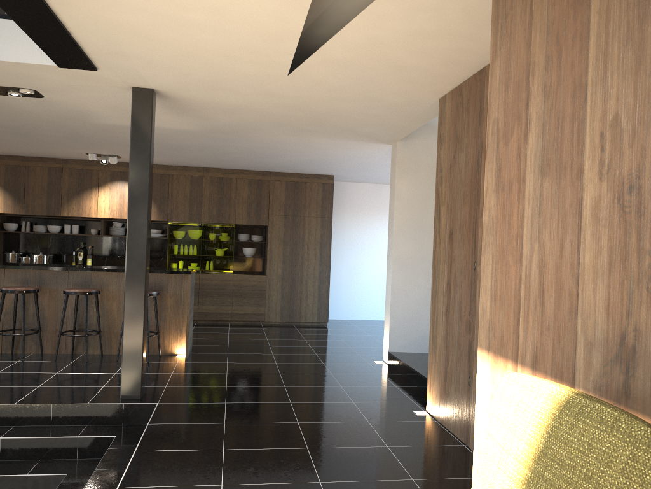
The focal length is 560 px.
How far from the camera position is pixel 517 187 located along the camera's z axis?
5.92ft

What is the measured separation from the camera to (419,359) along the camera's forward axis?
642cm

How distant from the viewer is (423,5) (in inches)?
120

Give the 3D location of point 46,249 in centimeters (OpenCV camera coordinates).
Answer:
(-499, -4, 1008)

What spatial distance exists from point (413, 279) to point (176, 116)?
10.8 ft

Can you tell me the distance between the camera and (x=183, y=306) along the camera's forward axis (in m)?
6.90

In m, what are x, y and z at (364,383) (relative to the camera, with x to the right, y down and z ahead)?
(0.40, 1.35, 5.80)

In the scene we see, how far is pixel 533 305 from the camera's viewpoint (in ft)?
5.53

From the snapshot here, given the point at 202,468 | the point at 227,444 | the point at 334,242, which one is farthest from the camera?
the point at 334,242

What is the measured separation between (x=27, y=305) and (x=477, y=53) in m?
5.68

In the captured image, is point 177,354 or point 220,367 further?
point 177,354

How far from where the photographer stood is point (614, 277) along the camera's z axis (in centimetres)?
133

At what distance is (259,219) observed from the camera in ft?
32.5

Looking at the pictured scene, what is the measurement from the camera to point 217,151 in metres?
8.07

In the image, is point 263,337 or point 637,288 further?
point 263,337

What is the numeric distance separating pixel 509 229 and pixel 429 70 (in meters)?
2.60

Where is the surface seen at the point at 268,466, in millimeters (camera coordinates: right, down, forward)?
(-354, 1330, 3506)

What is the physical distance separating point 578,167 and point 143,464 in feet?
10.0

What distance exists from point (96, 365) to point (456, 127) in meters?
4.48

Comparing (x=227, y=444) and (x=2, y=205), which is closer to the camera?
(x=227, y=444)

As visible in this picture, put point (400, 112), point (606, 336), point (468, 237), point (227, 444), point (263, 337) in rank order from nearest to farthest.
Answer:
point (606, 336) → point (227, 444) → point (468, 237) → point (400, 112) → point (263, 337)

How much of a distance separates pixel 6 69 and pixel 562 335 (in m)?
4.67

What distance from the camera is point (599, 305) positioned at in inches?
54.4
